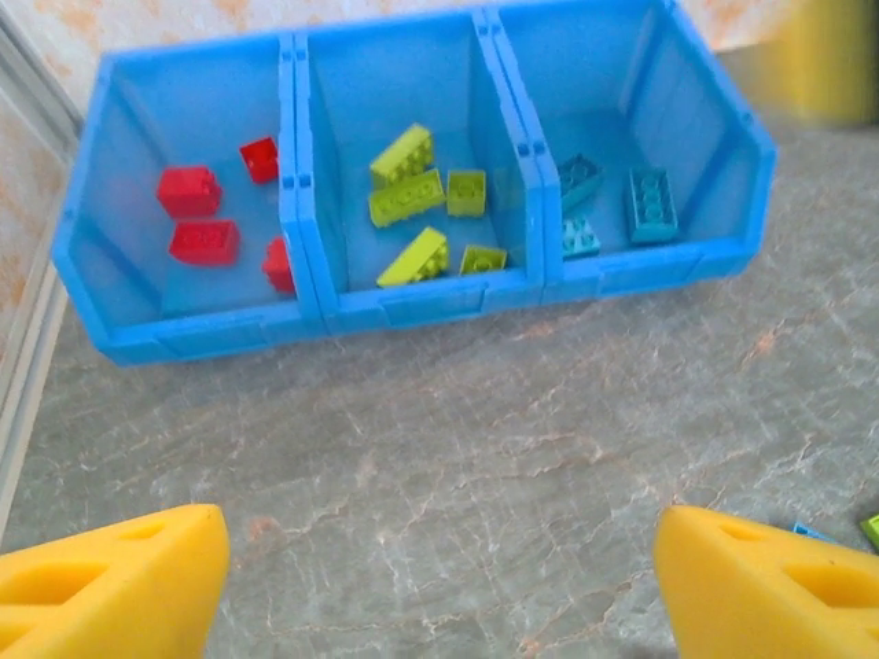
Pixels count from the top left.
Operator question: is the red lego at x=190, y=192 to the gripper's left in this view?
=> Yes.
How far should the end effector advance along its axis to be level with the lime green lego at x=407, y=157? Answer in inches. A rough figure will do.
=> 16 in.
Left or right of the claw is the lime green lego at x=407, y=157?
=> Left.
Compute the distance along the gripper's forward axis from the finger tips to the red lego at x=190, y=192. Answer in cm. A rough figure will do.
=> 39 cm.
